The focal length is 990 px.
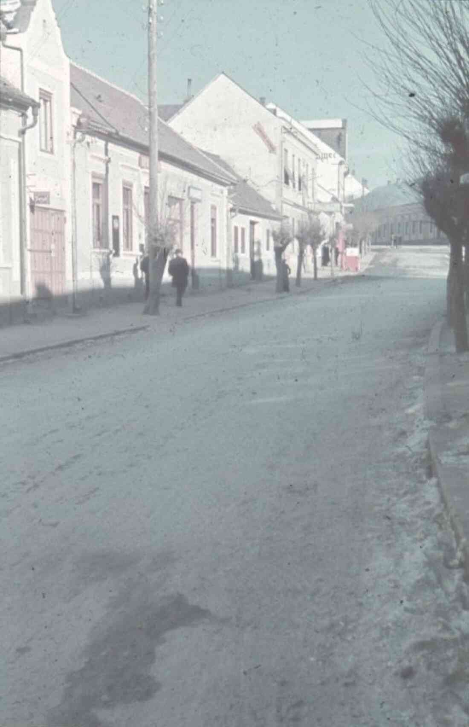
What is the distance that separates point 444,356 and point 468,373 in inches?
70.1

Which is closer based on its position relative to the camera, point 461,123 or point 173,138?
point 461,123

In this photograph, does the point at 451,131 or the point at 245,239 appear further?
the point at 245,239

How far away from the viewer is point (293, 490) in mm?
6516

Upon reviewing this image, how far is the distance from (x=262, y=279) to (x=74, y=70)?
19110mm

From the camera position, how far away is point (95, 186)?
85.0ft

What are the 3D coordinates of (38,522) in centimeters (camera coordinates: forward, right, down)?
(564, -111, 90)

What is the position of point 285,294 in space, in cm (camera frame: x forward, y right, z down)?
(3688, 189, -255)

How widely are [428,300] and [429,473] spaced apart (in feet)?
74.8

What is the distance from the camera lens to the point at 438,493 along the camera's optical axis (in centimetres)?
630

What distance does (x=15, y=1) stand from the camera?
22.1m

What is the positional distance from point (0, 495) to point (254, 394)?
4.61 meters

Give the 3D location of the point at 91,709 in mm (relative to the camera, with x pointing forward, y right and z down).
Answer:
(3475, -500, 1208)

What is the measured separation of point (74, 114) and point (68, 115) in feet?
2.04

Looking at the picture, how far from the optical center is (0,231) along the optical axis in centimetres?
1984

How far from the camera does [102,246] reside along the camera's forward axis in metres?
26.3

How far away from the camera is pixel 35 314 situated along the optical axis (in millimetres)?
21078

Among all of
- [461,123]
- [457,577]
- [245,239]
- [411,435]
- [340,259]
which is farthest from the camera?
[340,259]

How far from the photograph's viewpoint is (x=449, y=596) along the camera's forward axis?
4.54 m

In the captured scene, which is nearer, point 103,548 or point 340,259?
point 103,548

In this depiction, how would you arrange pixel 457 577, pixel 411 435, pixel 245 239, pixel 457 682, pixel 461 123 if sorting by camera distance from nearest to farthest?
pixel 457 682 < pixel 457 577 < pixel 411 435 < pixel 461 123 < pixel 245 239

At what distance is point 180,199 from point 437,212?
831 inches

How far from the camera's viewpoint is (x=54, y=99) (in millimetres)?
22922
